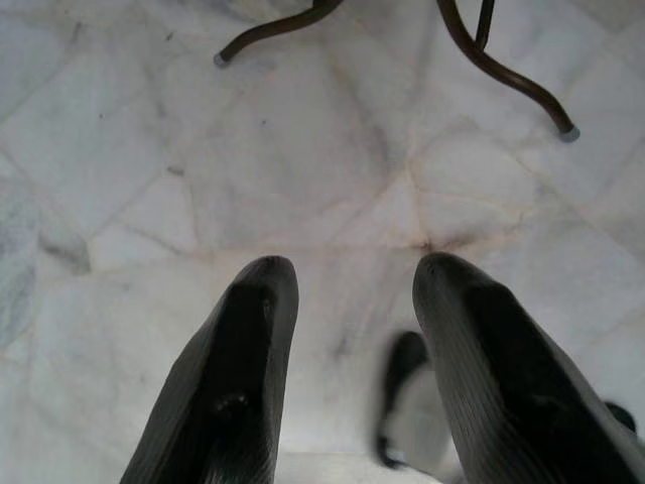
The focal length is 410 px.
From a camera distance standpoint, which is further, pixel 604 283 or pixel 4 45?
pixel 4 45

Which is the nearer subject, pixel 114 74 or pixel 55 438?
pixel 55 438

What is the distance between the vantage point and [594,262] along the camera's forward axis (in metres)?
0.640

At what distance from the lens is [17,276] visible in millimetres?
688

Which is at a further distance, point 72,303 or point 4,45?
point 4,45

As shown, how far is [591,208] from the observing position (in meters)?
0.658

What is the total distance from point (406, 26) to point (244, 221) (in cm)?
45.7

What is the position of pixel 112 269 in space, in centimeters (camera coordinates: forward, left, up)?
(67.9, 35.7, -4.9)

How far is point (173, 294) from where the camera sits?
2.178 feet

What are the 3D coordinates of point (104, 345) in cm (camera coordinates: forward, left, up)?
(65.5, 35.8, -16.9)

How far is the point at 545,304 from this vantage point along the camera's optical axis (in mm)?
632

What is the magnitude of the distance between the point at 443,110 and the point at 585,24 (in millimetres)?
364

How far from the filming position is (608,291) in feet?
2.071

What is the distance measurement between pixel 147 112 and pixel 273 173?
272 millimetres

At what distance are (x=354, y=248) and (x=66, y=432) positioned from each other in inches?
20.98

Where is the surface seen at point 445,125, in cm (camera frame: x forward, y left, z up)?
(69.4, -20.1, 19.4)

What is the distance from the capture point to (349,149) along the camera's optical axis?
69.3 cm

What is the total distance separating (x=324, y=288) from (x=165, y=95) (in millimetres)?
460

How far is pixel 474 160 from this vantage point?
2.231ft

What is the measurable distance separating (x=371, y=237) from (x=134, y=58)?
0.575 meters

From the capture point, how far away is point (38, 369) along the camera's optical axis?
0.654 metres
